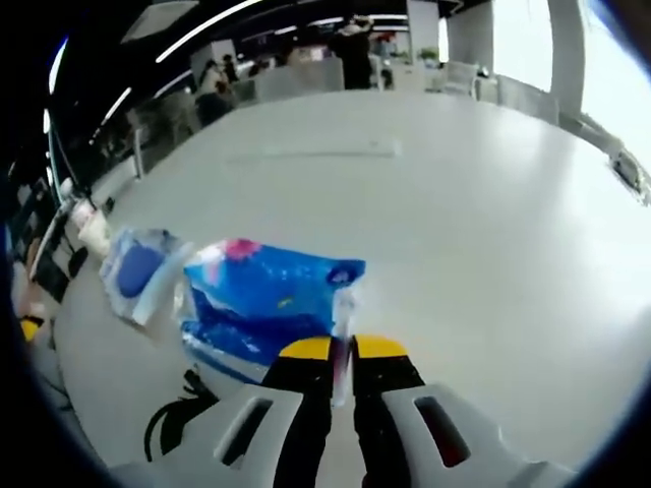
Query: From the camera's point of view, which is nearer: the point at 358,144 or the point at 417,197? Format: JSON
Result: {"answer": "point at 417,197"}
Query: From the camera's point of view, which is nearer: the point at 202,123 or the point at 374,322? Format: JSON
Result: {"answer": "point at 374,322"}
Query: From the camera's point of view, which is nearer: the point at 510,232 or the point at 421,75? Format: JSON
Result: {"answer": "point at 510,232"}
